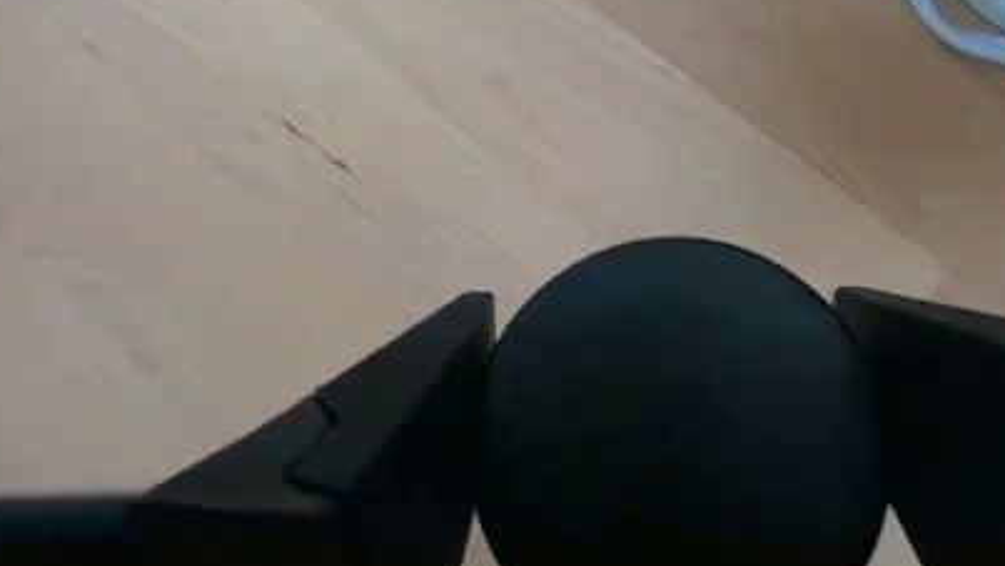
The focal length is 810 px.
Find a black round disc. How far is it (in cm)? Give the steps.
Position in the image: (674, 432)
Endpoints: (480, 440), (879, 440)
Apparent span = 879 - 480 = 399 px
Actual span ~ 4.3 cm
Distance = focal length * actual span / apparent span = 810 * 4.3 / 399 = 8.7 cm
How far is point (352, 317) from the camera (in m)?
0.194
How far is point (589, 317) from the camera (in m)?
0.088
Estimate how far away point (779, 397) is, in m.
0.085
